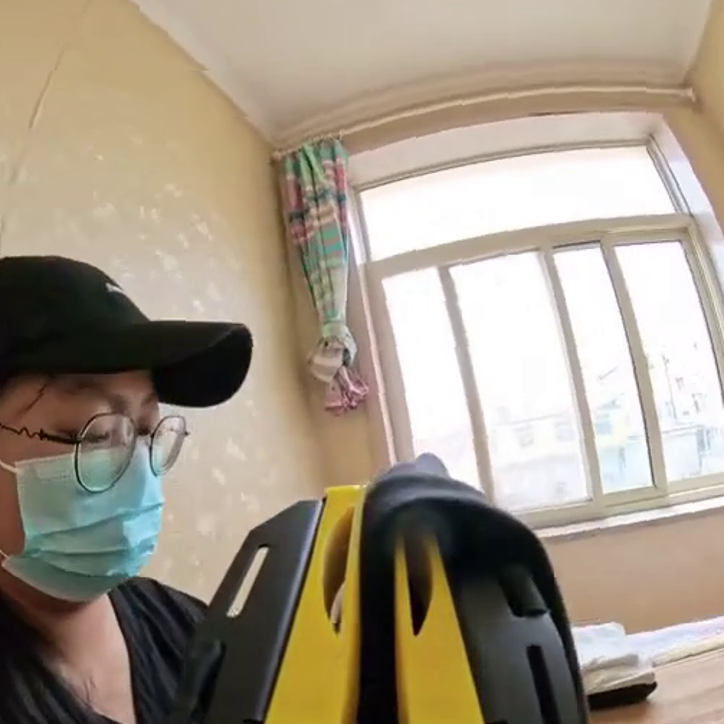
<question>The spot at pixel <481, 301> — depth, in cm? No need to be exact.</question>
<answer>Around 197 centimeters.</answer>
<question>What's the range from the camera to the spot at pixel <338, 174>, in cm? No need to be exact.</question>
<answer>Close to 200 centimeters.</answer>
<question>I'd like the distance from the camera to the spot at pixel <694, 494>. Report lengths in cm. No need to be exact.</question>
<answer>Somewhere near 139 centimeters.</answer>
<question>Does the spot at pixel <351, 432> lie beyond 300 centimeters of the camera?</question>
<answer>no</answer>
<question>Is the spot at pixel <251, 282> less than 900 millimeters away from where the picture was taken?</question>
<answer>no</answer>
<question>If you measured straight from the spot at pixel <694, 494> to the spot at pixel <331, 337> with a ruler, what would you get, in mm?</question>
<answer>About 1770 millimeters apart.</answer>
